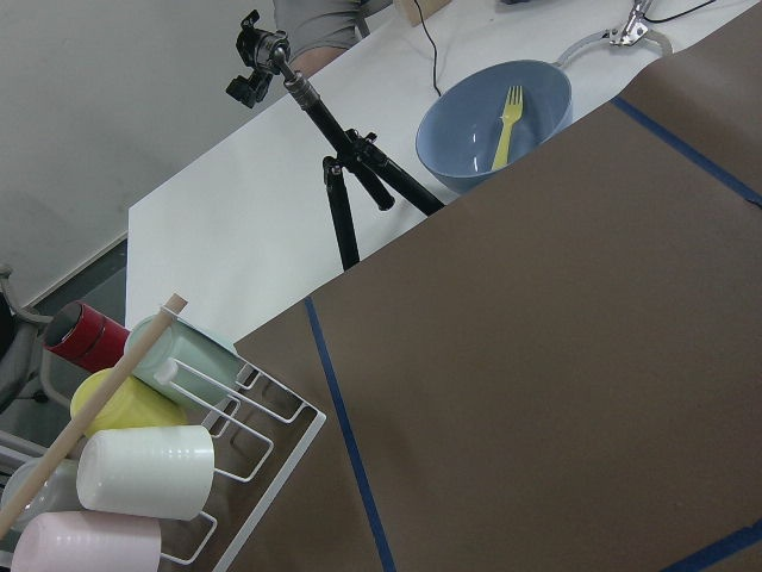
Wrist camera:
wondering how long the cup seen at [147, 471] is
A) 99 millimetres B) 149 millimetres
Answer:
A
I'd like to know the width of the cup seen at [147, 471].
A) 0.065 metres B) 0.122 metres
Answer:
A
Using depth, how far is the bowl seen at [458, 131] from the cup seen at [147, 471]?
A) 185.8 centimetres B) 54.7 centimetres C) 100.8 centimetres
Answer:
B
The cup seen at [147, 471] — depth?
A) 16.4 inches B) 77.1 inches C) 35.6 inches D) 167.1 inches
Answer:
A
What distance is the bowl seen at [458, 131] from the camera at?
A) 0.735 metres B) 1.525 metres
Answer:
A
